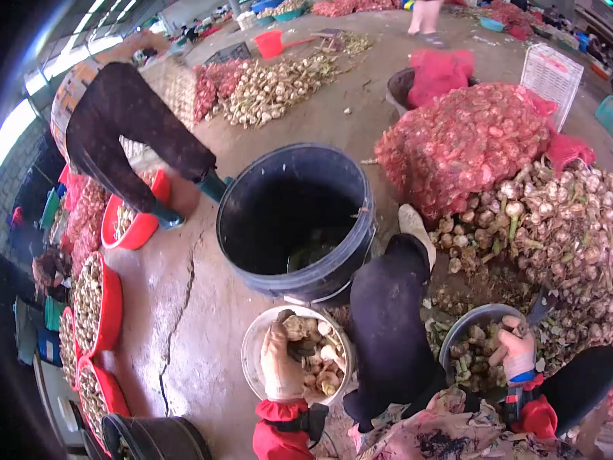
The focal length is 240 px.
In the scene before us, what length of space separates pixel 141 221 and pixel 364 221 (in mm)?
1271

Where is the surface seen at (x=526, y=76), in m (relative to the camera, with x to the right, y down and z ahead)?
(1.020, -0.798, 0.588)

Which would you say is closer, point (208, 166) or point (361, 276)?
point (361, 276)

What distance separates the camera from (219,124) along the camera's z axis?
1.581m

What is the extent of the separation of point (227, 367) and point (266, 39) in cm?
269.9

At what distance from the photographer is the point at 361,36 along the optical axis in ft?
6.075

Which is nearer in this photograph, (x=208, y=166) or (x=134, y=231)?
(x=208, y=166)

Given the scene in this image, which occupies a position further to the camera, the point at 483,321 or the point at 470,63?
the point at 470,63

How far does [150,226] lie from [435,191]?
1.427 m

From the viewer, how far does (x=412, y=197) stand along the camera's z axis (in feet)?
2.408

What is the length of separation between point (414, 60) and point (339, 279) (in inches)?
53.85

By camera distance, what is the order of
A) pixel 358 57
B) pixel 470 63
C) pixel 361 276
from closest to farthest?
pixel 361 276 < pixel 470 63 < pixel 358 57

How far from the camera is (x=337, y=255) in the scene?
413mm

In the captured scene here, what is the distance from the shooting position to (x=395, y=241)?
56.1cm

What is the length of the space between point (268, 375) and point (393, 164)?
0.756 metres

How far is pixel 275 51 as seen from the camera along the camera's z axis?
6.507ft

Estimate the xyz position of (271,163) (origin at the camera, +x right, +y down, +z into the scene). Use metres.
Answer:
(-0.100, -0.183, 0.642)

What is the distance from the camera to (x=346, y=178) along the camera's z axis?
607 mm

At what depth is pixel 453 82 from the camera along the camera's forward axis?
0.801 metres

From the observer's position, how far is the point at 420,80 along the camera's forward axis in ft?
2.913

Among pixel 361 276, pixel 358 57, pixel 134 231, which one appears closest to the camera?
pixel 361 276

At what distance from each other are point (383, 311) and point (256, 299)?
0.643m

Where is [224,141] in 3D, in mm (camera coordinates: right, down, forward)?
(-575, -589, 1467)
